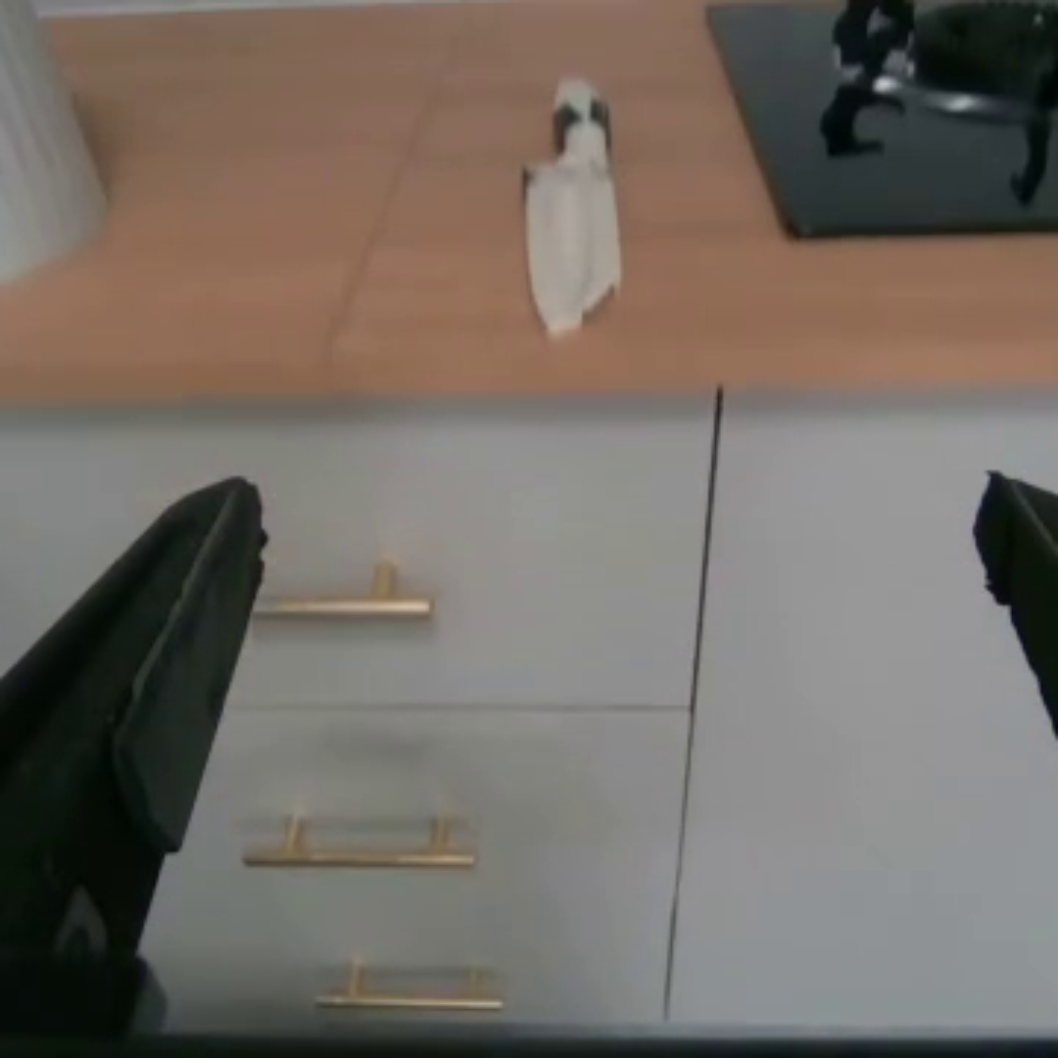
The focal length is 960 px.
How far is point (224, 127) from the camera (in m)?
0.574
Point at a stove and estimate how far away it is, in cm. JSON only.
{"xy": [941, 183], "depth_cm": 46.5}
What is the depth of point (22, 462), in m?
0.425
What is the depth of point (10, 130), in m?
0.409
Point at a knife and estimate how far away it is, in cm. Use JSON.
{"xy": [571, 230], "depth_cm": 41.8}
